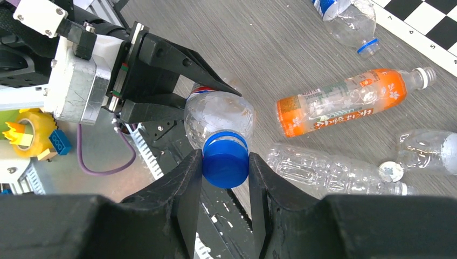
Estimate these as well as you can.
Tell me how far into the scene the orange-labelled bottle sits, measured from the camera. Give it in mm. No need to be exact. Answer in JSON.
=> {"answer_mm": 327}
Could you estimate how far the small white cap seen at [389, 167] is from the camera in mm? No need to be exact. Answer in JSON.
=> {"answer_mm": 350}
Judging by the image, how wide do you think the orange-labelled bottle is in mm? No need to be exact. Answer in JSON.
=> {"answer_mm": 57}
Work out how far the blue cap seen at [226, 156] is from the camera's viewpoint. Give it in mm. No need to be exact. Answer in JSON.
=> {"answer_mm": 138}
